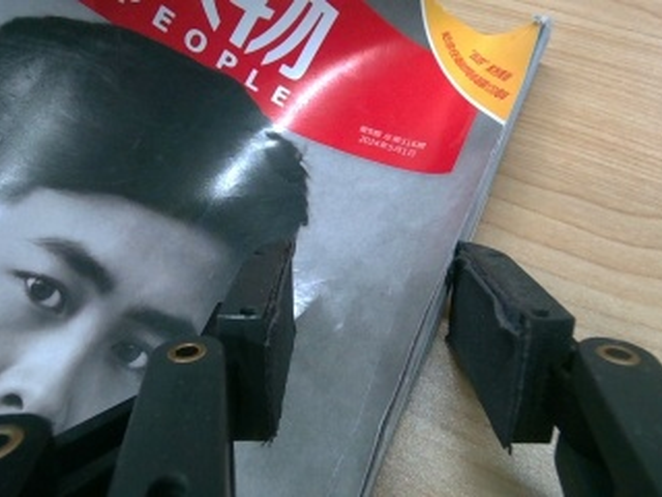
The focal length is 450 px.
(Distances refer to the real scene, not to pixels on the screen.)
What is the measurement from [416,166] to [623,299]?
0.197ft

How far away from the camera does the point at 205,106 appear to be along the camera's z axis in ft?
0.45

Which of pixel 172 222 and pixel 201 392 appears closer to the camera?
pixel 201 392

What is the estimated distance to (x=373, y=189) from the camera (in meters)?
0.11

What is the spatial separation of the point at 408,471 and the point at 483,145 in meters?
0.08

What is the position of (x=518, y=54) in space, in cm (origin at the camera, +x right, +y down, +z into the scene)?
(5.1, -5.2, 12.1)

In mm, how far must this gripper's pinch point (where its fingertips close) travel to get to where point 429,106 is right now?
50

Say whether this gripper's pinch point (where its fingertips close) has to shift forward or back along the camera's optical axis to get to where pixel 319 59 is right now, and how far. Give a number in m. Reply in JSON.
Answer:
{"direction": "forward", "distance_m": 0.030}

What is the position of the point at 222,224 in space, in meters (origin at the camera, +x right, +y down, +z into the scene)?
(-0.026, -0.006, 0.109)

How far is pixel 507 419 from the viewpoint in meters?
0.07

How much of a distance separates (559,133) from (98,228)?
135 millimetres

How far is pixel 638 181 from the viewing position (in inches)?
4.94

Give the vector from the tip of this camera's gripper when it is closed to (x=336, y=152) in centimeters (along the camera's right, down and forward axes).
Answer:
(-0.8, -3.2, 0.9)

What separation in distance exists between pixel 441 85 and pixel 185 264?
85 mm

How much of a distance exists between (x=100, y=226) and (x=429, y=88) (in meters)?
0.10

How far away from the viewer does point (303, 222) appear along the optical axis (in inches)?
4.23

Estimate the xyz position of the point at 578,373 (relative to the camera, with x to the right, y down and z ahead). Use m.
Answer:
(0.035, 0.018, 0.063)

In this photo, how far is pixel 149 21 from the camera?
15.1cm

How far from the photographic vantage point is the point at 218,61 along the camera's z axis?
0.488 feet

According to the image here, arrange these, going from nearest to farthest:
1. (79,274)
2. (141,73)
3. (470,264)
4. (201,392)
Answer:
1. (201,392)
2. (470,264)
3. (79,274)
4. (141,73)

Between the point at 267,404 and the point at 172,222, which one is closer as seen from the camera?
the point at 267,404

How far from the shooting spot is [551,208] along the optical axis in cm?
12.4

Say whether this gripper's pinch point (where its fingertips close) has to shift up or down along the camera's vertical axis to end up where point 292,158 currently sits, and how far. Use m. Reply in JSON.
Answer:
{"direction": "up", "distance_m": 0.031}

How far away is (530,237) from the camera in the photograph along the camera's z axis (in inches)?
4.74

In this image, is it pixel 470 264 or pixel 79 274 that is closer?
pixel 470 264

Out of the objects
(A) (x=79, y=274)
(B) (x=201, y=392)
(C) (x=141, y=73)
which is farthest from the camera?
(C) (x=141, y=73)

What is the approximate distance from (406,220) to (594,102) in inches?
3.45
